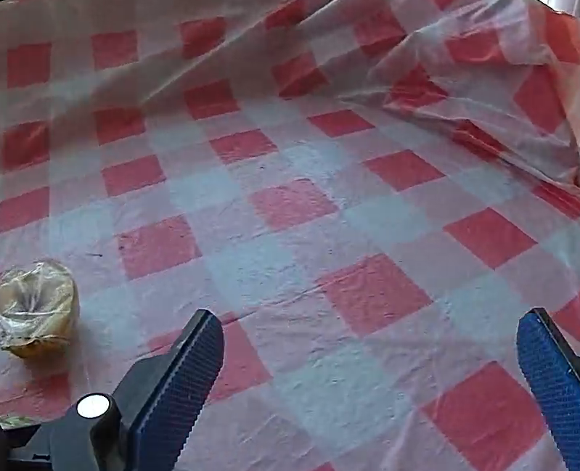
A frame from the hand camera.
The depth of point (437,129) is 45.3cm.
The distance separating point (41,157) and point (133,38) is roughly 18.3cm.
The actual distance between point (48,380) and point (437,129) is close to 42.7cm.
The distance from point (112,246) to point (474,324) is 26.0cm.
The camera sees point (133,38) at a depth of 49.0cm.
Point (279,35) and point (48,380) differ in depth, and the closer of them is point (48,380).
